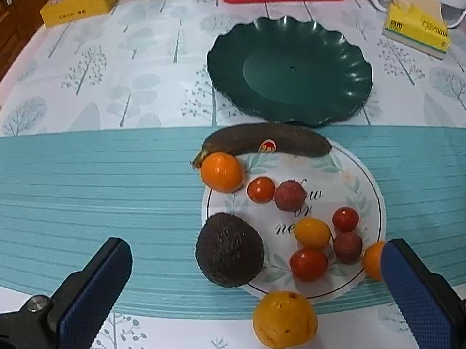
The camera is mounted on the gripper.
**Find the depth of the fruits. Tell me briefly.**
Around 27.5 centimeters.

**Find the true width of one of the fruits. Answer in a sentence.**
My estimate is 3.8 centimeters.

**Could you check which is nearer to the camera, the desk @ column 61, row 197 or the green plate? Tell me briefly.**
The desk, I think.

